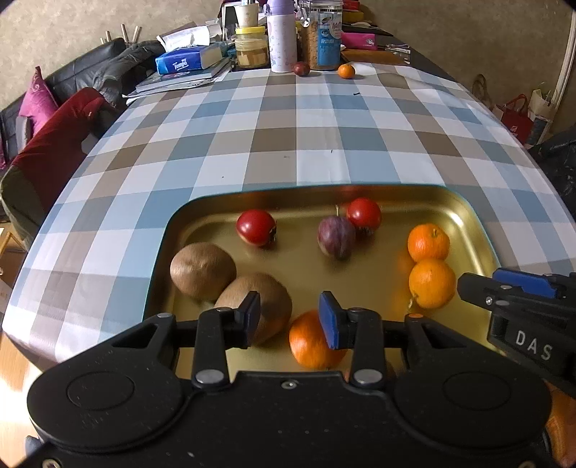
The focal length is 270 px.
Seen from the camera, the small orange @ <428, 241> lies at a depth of 22 cm.
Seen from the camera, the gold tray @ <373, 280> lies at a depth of 23 cm.
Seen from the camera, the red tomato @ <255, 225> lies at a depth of 24 cm.
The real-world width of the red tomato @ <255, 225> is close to 4 cm.
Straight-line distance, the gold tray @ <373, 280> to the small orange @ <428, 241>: 6 cm.
